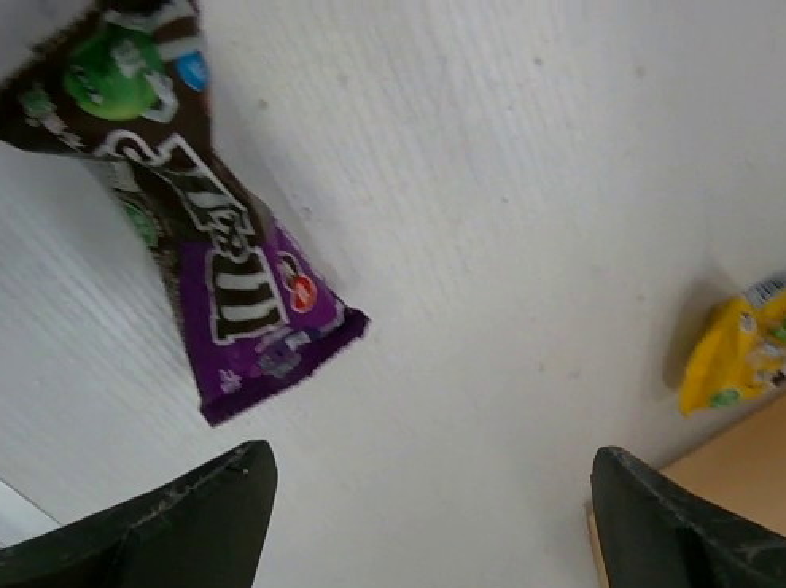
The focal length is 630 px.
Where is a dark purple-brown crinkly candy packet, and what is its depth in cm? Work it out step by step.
Position in the image: (218, 263)
Endpoints: (51, 35), (326, 362)
Apparent size = √((326 − 51)² + (362 − 35)²) = 427 px
True size ≈ 10.8 cm
Distance from the camera = focal length × true size / apparent size = 630 × 10.8 / 427 = 15.9 cm
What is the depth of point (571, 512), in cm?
33.8
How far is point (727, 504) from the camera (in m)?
0.31
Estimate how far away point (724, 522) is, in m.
0.09
